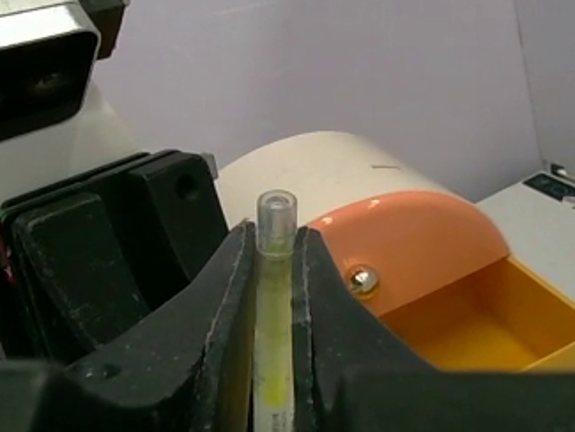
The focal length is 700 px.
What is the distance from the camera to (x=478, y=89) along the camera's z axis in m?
0.87

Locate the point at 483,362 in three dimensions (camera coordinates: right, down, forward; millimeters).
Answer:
(143, 105, 506)

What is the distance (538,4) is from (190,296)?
81.6 cm

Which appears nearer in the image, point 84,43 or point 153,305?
point 84,43

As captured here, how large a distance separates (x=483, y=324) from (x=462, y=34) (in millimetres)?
437

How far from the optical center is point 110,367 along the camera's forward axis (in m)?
0.08

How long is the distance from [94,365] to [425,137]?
82.1cm

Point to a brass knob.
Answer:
[360,282]

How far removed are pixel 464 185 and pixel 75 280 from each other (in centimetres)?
79.1

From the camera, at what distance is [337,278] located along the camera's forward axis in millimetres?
113

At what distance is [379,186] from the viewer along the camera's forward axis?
44.7 cm

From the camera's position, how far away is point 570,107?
838 millimetres

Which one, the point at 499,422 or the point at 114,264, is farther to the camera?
the point at 114,264

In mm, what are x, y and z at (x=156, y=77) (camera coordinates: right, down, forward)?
(-138, -147, 729)

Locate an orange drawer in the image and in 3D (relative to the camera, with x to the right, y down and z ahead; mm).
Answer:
[510, 321], at (162, 76, 503)

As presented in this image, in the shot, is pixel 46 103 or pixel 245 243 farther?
pixel 46 103

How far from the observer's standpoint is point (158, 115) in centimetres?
74.5

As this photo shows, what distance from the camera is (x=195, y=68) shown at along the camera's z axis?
29.14 inches

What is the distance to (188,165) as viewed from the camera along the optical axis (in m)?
0.20
